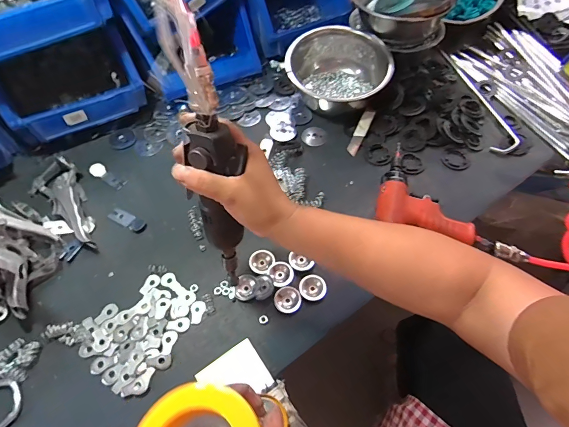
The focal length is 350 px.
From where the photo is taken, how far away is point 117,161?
1.921 feet

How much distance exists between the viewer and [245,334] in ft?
1.411

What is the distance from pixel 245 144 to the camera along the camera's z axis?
31.6cm

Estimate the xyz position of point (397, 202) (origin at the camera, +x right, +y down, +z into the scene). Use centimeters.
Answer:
(16.2, -1.6, 48.3)

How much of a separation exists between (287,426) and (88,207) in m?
0.419

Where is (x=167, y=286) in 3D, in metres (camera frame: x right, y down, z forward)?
(-0.153, 0.096, 0.467)

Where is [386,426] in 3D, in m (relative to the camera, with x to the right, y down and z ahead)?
(0.176, 0.367, 0.588)

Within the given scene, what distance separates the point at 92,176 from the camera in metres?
0.570

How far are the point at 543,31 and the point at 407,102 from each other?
0.356 meters

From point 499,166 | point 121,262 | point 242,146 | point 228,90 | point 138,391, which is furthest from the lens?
point 228,90

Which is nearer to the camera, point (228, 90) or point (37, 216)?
point (37, 216)

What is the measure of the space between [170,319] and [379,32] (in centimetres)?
59.1

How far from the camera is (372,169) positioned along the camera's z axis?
0.562 meters

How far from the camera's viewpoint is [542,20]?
0.670 m

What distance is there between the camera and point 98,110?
579mm

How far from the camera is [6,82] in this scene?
553mm

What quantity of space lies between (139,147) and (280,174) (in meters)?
0.244

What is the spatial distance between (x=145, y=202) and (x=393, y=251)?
393 millimetres

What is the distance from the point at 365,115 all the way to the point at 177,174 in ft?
1.343

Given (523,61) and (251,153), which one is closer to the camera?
(251,153)

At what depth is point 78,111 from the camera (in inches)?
22.16

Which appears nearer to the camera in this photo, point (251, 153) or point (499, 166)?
point (251, 153)

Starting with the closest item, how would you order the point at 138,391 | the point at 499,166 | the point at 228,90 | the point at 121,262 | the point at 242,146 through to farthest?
the point at 242,146 < the point at 138,391 < the point at 121,262 < the point at 499,166 < the point at 228,90
